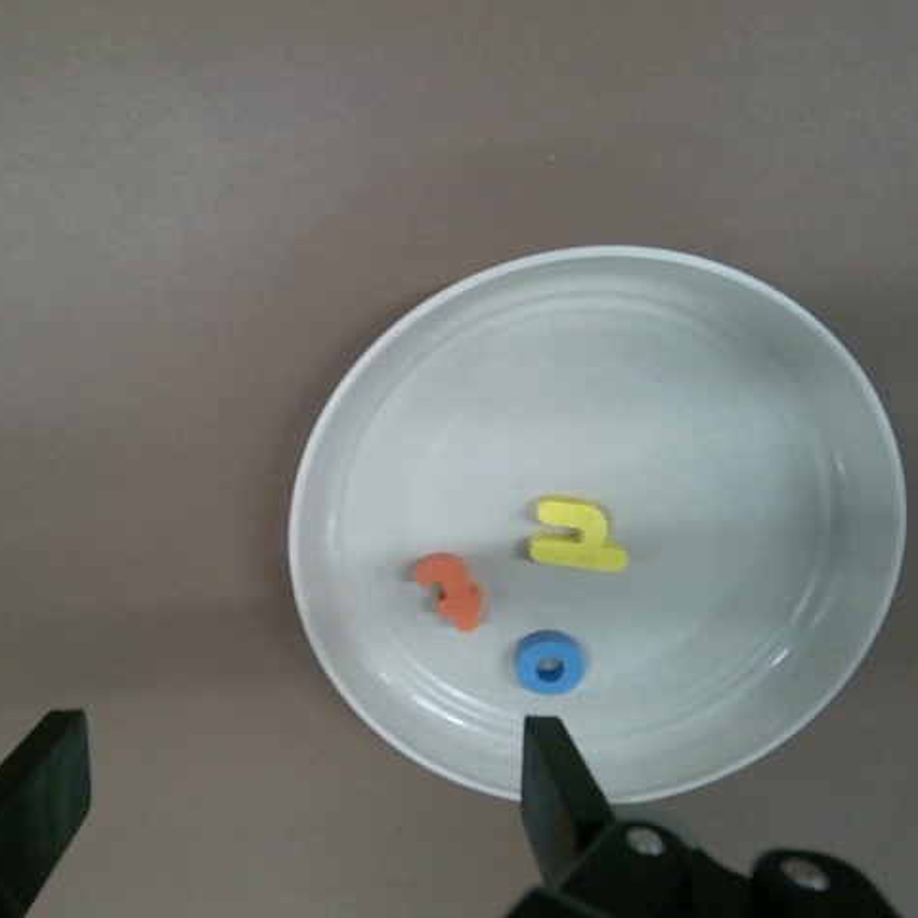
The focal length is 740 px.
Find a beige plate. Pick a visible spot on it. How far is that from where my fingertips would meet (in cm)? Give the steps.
Where the fingertips would meet: pixel (311, 731), depth ≈ 16.4 cm
Beige plate: pixel (377, 402), depth ≈ 25.1 cm
Forward = object depth − fingertip depth = 25.1 − 16.4 = 8.7 cm
Right of the fingertips ≈ 1.7 cm
Down from the fingertips ≈ -8.0 cm
Total distance = √(forward² + right² + down²) = √(8.7² + 1.7² + (-8.0)²) = 11.9 cm
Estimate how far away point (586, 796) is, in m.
0.117
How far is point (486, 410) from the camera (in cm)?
25.5
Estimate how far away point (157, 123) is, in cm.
24.6
